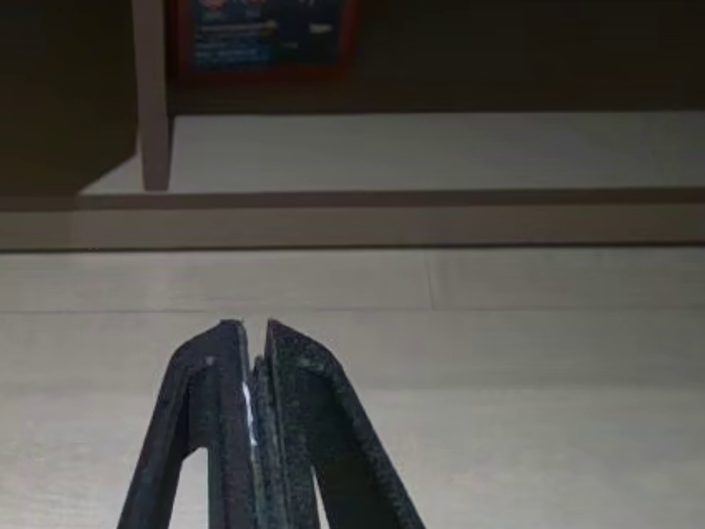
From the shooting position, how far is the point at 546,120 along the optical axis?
2.849ft

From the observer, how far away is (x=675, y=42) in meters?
0.927

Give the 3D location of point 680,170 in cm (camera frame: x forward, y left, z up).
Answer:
(85.5, -23.2, 6.4)

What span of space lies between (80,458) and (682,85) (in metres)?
0.536

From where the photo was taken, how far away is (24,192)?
0.783m

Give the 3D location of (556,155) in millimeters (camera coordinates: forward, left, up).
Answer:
(851, -144, 77)

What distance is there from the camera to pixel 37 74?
83.7cm

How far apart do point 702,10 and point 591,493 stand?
0.406 metres

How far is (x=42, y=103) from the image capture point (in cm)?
82.4

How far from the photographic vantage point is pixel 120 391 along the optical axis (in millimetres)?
778

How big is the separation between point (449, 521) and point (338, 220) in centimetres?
23.9

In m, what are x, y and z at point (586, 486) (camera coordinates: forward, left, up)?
(0.786, -0.161, -0.157)

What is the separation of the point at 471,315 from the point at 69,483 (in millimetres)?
330

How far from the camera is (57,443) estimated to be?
29.42 inches

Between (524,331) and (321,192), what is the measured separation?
187 millimetres

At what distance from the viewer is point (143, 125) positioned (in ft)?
2.418

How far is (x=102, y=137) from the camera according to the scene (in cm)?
81.5

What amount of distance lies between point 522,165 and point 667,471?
0.796 ft
